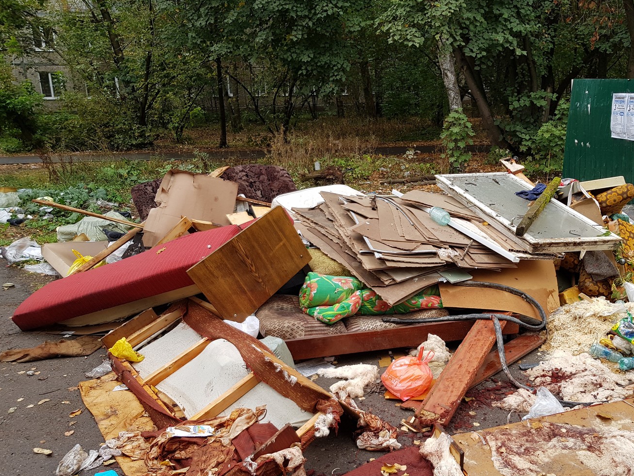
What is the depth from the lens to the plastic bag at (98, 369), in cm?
424.6
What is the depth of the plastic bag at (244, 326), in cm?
432.4
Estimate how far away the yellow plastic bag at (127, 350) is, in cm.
407.4
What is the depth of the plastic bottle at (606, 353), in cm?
424.2
